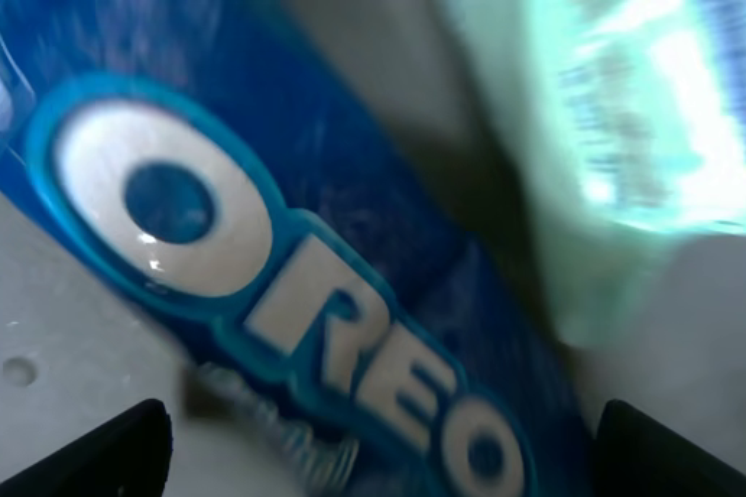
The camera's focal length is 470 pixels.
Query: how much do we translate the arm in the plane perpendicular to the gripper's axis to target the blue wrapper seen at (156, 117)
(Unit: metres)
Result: Left 0.031 m, up 0.061 m
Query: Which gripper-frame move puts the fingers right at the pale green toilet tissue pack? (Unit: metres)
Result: Right 0.038 m, up 0.065 m, back 0.008 m
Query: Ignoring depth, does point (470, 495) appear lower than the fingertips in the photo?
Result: Yes
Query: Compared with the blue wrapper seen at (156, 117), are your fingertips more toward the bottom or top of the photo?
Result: Bottom
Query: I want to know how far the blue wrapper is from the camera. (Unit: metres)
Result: 0.069 m
